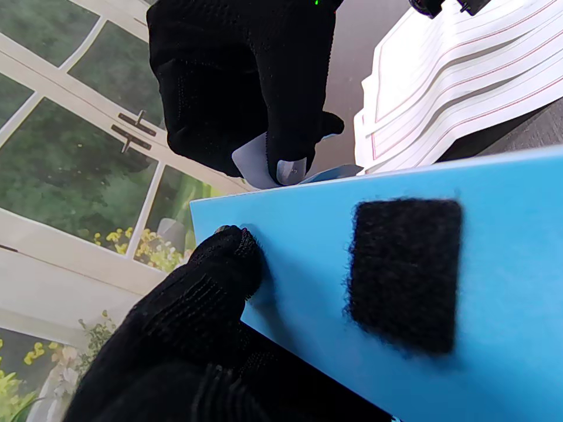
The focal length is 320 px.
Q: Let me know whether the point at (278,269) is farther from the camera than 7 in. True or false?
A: false
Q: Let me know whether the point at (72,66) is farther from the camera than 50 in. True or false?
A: false
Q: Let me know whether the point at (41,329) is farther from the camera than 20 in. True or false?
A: false
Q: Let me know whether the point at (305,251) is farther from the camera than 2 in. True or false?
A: true
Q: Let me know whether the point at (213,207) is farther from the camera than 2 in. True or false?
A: true
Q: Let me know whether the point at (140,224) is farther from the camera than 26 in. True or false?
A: false
